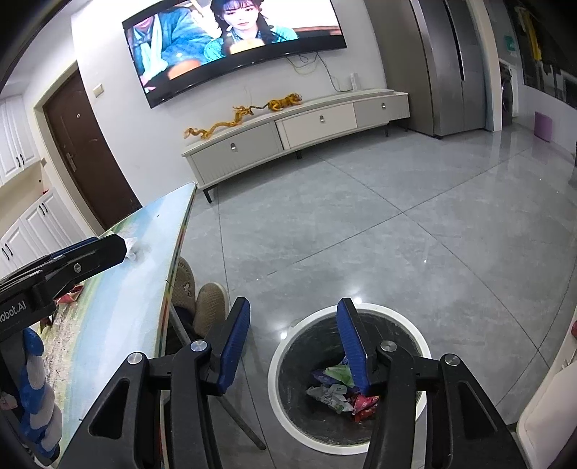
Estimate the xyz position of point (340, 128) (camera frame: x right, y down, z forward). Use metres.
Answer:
(0.347, -0.851, 1.426)

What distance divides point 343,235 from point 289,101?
1.112m

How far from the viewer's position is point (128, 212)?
2.064 meters

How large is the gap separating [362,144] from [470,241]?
118.6 centimetres

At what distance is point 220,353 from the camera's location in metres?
0.075

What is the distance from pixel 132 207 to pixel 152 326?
225.9cm

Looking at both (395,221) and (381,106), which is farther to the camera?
(381,106)

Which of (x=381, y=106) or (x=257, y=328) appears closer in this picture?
(x=257, y=328)

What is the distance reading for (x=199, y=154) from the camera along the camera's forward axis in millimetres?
1239

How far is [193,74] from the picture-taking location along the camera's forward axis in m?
1.066

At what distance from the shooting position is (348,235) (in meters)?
0.854

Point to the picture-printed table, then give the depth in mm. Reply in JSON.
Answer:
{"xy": [119, 325], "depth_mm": 184}

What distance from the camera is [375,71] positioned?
56.42 inches

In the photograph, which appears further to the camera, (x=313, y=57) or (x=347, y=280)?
(x=313, y=57)

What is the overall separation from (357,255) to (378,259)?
0.248 ft

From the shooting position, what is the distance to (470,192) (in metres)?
0.835

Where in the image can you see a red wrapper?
[70,294]

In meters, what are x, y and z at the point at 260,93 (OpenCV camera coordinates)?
(-0.240, -1.125, 1.351)

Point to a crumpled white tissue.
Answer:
[132,249]

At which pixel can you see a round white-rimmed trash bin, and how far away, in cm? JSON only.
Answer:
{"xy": [397, 318], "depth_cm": 30.8}

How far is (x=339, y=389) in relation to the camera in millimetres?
371
